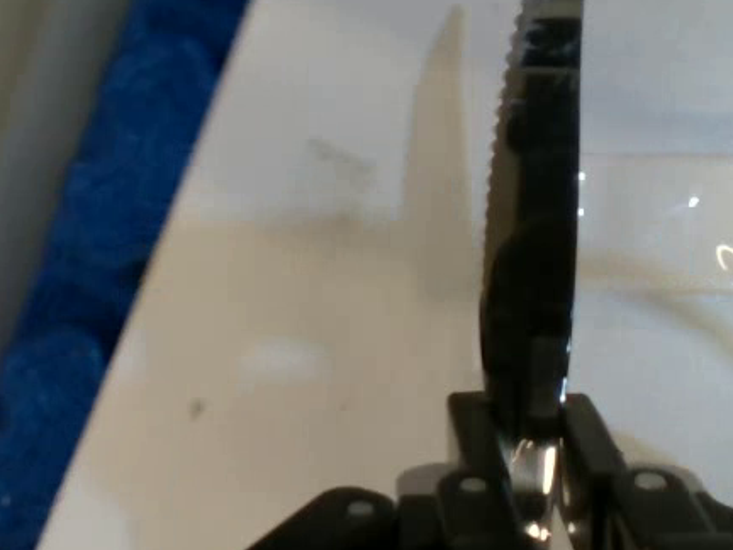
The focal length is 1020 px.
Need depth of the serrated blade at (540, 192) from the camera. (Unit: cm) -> 15.3
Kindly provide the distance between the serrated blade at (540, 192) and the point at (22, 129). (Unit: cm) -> 38.5
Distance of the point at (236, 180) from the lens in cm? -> 26.7
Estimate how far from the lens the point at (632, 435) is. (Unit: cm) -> 25.3
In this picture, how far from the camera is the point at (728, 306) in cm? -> 24.9
